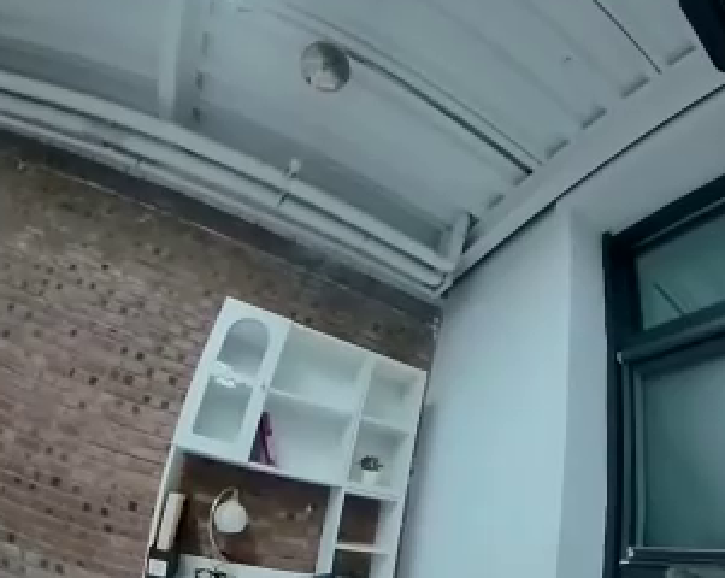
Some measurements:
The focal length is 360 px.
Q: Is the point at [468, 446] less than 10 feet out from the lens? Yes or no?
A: yes
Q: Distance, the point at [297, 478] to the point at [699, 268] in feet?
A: 6.3 feet
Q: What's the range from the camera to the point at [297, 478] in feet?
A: 4.6 feet
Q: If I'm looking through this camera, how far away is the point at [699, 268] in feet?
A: 3.6 feet
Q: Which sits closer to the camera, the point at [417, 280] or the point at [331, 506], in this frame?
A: the point at [331, 506]
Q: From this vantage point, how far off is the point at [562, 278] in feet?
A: 4.4 feet
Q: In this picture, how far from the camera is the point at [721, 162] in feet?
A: 3.4 feet
